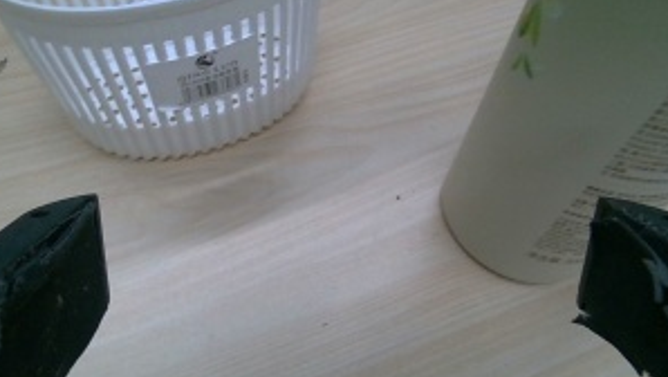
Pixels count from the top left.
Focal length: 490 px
Query: How much further from the camera does the surface at 14,79 appear to be than the surface at 344,342? (Unit: inches)
Result: ~2.8 inches.
Query: Can you tell me whether the surface at 101,21 or the surface at 377,57 is closer to the camera?
Result: The surface at 101,21.
Query: Please estimate how far the surface at 101,21 lies from the surface at 79,16. (Unit: inches)
Result: ~0.3 inches.
Query: The surface at 79,16 or the surface at 377,330, which one's closer?
Result: The surface at 79,16.
Query: How far off is the surface at 377,57 from the surface at 377,330? (Unit: inches)
Result: ~6.8 inches.
Query: What distance separates the surface at 45,12 from the camera? (Unit: inches)
Result: ~6.7 inches.
Query: Find the distance between the surface at 14,79 and the surface at 45,12. (Unit: inches)
Result: ~5.7 inches.
